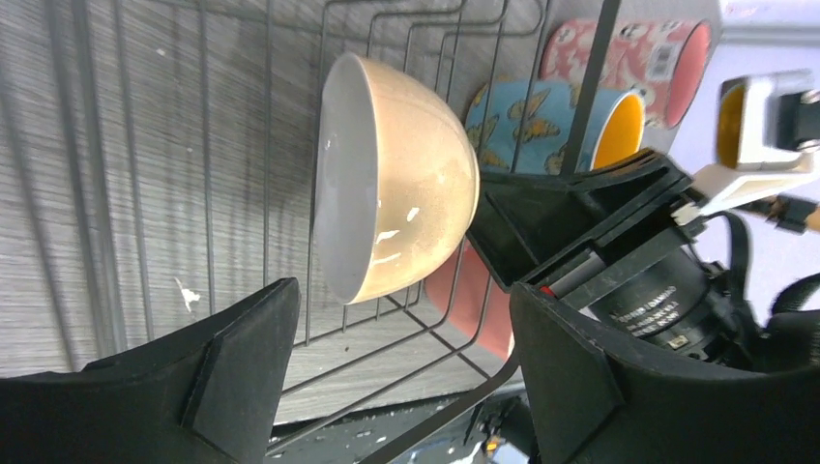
Is the bowl at (396, 169) offset from the gripper's forward axis by more than 1 centimeter?
A: No
B: Yes
B
Which way, left or right, should the bowl at (396, 169) be dragged across the image to reach the blue mug at (556, 111)?
A: right
B: left
A
To end up at the bowl at (396, 169), does the blue mug at (556, 111) have to move farther from the camera or closer to it?
A: farther
B: closer
B
